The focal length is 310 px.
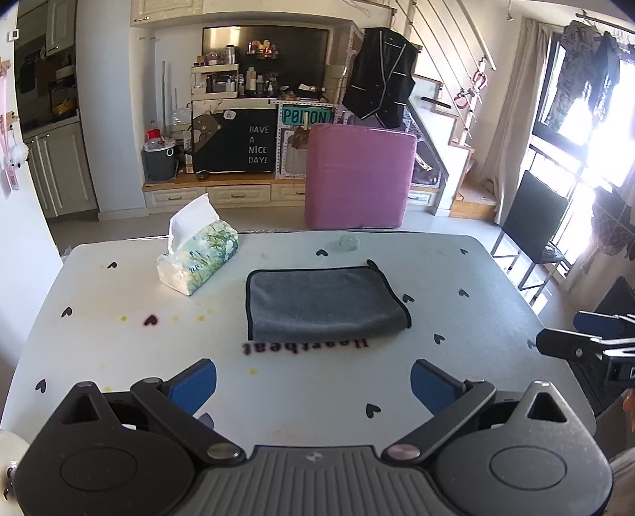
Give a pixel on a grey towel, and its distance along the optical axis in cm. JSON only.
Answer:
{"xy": [325, 302], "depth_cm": 58.2}

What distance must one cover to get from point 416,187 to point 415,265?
194.0cm

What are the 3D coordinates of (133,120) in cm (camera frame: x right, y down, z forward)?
(-124.9, -98.6, 167.0)

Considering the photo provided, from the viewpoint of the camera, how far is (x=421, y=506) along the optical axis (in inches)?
1.53

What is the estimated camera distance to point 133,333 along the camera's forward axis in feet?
1.545

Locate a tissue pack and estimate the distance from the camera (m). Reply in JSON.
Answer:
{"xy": [198, 257], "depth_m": 0.558}

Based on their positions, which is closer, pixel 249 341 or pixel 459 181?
pixel 249 341

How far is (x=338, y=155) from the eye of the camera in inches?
74.53

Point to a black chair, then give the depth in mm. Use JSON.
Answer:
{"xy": [535, 230], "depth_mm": 1525}

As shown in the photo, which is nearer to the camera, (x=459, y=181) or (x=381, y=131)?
(x=381, y=131)

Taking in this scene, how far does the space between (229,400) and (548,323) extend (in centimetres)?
224.0

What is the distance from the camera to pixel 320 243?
0.748 metres

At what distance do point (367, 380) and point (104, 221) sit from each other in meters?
2.426

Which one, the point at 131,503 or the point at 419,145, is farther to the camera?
the point at 419,145

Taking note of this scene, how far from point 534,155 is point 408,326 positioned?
114.84 inches

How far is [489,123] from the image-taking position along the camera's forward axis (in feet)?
8.319

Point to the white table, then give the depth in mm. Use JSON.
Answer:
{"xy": [110, 341], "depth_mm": 447}

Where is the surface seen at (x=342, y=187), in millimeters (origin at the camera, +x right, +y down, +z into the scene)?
(168, -477, 2012)

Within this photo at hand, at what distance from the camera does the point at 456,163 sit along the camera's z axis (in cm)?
232.3

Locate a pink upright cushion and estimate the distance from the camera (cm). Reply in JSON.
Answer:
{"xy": [359, 177], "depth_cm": 200.9}

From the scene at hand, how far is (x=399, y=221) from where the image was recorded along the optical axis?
2.279 meters

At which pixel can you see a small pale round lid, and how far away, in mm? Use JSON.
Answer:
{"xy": [348, 242], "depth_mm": 746}

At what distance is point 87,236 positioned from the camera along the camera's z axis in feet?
6.039
